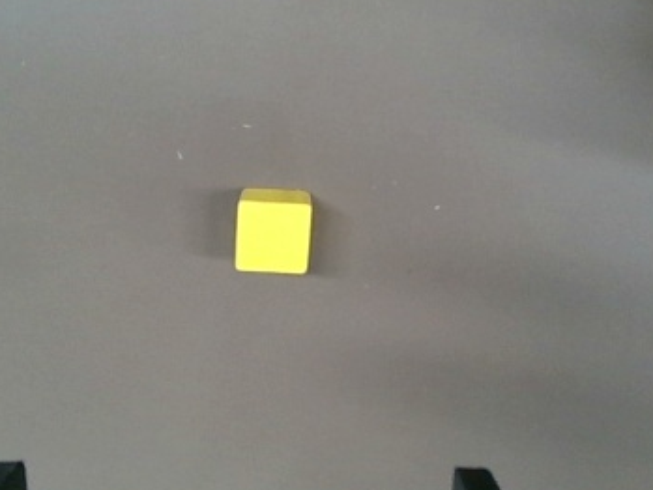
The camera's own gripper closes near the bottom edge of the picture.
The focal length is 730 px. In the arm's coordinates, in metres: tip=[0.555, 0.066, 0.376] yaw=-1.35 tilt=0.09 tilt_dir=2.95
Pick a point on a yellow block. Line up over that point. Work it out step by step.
Yellow block: pixel (272, 217)
Spot straight below the gripper: (291, 213)
Offset right in the picture ≈ -0.013 m
Offset up in the picture ≈ -0.003 m
Picture right, in the arm's axes = (cos(yaw), sin(yaw)) = (cos(-1.35), sin(-1.35)) = (0.219, -0.976)
Picture up, in the arm's axes = (-sin(yaw), cos(yaw)) = (0.976, 0.219)
Move = offset right × picture right + offset up × picture up = -0.013 × (0.219, -0.976) + (-0.003) × (0.976, 0.219) = (-0.006, 0.012) m
Target = tip + move = (0.555, 0.066) + (-0.006, 0.012) = (0.549, 0.078) m
Length of the move = √((-0.006)² + 0.012²) = 0.013 m
Already lined up (within 0.02 m)? 0.013 < 0.02, so yes
